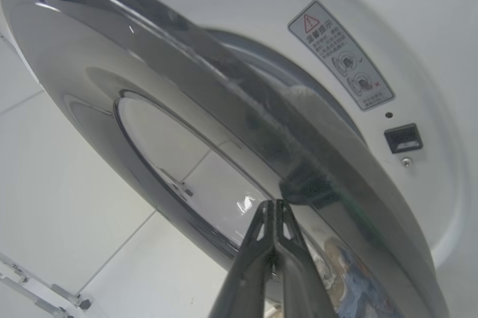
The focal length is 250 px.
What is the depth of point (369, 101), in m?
0.17
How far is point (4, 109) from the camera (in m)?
1.24
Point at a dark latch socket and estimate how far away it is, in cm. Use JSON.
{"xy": [403, 139], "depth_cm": 17.5}
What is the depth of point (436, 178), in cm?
18.0
